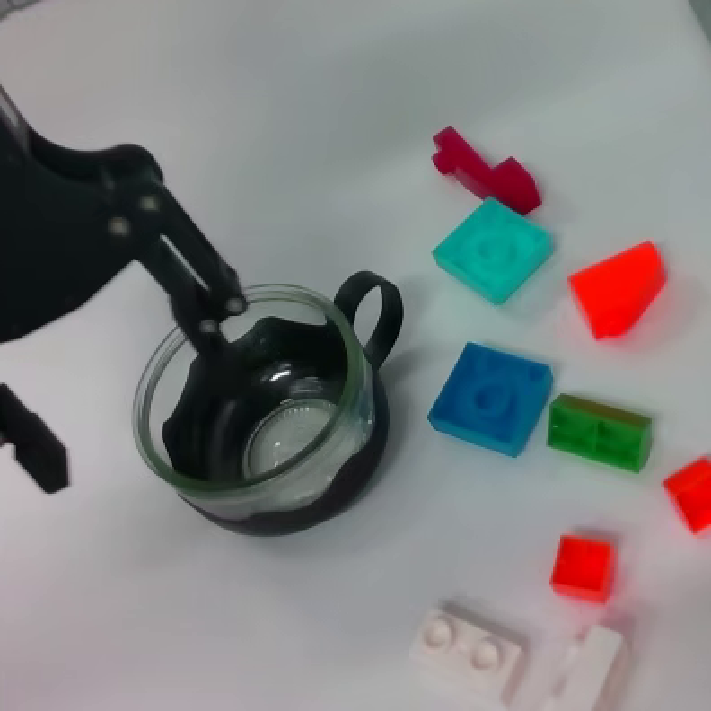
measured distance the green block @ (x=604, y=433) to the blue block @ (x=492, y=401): 3.9 centimetres
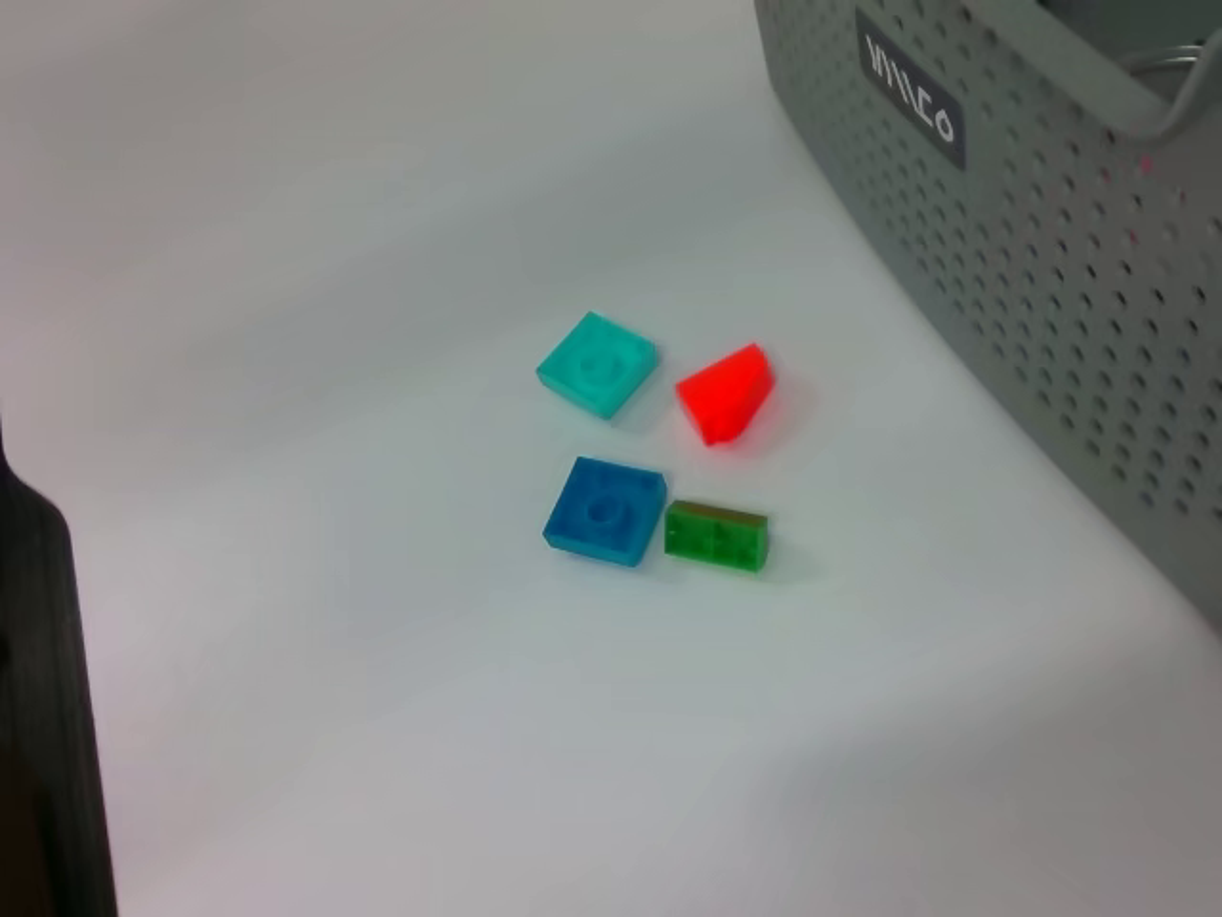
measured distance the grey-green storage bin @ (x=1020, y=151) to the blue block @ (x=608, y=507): 16.8 centimetres
